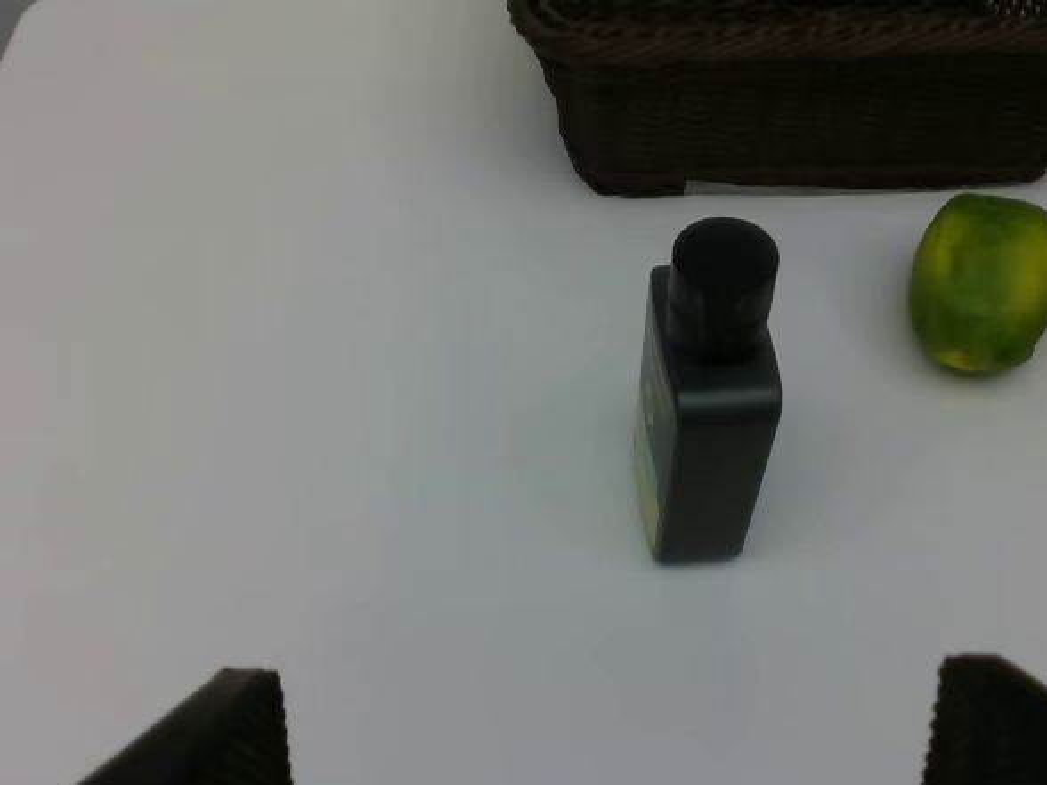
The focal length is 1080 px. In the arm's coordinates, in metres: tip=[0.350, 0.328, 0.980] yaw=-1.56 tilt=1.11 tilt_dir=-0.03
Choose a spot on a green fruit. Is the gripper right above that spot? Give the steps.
Green fruit: at (989, 282)
Where the gripper would land: below the picture
Error right in the picture ≈ 0.174 m
Error up in the picture ≈ 0.268 m
Picture right, in the arm's axes = (cos(yaw), sin(yaw)) = (cos(-1.56), sin(-1.56)) = (0.011, -1.000)
Picture up, in the arm's axes = (-sin(yaw), cos(yaw)) = (1.000, 0.011)
Move = error right · picture right + error up · picture up = 0.174 · (0.011, -1.000) + 0.268 · (1.000, 0.011) = (0.270, -0.171) m
Goal = tip + move = (0.350, 0.328) + (0.270, -0.171) = (0.620, 0.157) m
Distance to move = √(0.270² + (-0.171)²) = 0.320 m
Lined up (within 0.02 m)? 0.320 ≥ 0.02, so no
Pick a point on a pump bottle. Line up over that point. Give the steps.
Pump bottle: at (707, 408)
Where the gripper would land: below the picture
Error right in the picture ≈ 0.047 m
Error up in the picture ≈ 0.165 m
Picture right, in the arm's axes = (cos(yaw), sin(yaw)) = (cos(-1.56), sin(-1.56)) = (0.011, -1.000)
Picture up, in the arm's axes = (-sin(yaw), cos(yaw)) = (1.000, 0.011)
Move = error right · picture right + error up · picture up = 0.047 · (0.011, -1.000) + 0.165 · (1.000, 0.011) = (0.166, -0.045) m
Goal = tip + move = (0.350, 0.328) + (0.166, -0.045) = (0.516, 0.283) m
Distance to move = √(0.166² + (-0.045)²) = 0.172 m
Lined up before the move (within 0.02 m)? 0.172 ≥ 0.02, so no
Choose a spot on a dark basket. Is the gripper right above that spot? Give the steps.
Dark basket: at (819, 105)
Where the gripper would land: below the picture
Error right in the picture ≈ 0.117 m
Error up in the picture ≈ 0.363 m
Picture right, in the arm's axes = (cos(yaw), sin(yaw)) = (cos(-1.56), sin(-1.56)) = (0.011, -1.000)
Picture up, in the arm's axes = (-sin(yaw), cos(yaw)) = (1.000, 0.011)
Move = error right · picture right + error up · picture up = 0.117 · (0.011, -1.000) + 0.363 · (1.000, 0.011) = (0.364, -0.113) m
Goal = tip + move = (0.350, 0.328) + (0.364, -0.113) = (0.714, 0.215) m
Distance to move = √(0.364² + (-0.113)²) = 0.381 m
Lined up (within 0.02 m)? 0.381 ≥ 0.02, so no
